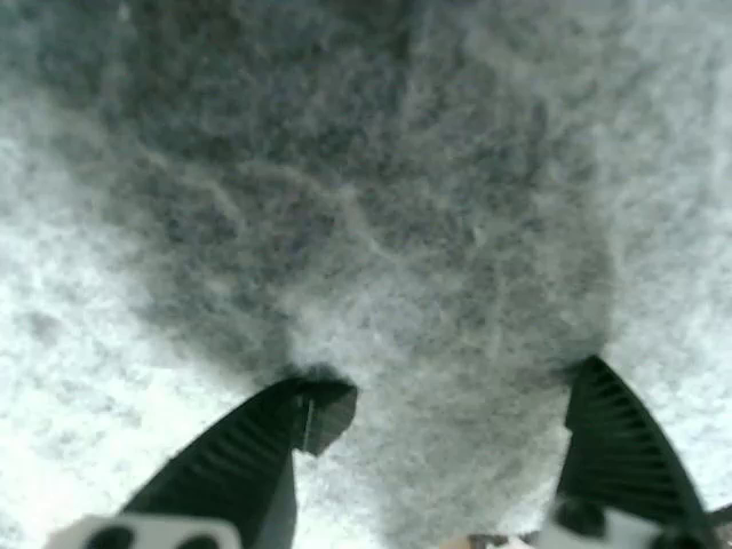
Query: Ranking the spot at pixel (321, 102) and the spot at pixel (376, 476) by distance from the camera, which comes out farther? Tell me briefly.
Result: Farther: the spot at pixel (376, 476)
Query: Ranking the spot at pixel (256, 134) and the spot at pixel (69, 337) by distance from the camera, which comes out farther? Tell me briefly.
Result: Farther: the spot at pixel (69, 337)
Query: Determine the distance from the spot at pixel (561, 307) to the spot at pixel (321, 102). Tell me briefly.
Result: Best guess: 65 mm.
